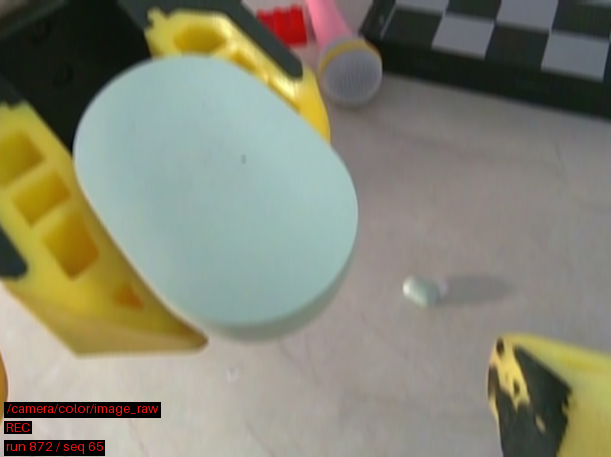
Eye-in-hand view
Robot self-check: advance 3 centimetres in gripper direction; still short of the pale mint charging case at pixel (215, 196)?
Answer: no
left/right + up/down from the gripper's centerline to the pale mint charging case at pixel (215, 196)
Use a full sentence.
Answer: Lining up the fingers on the pale mint charging case at pixel (215, 196) means moving them 0.5 centimetres to the left and 2.8 centimetres up.
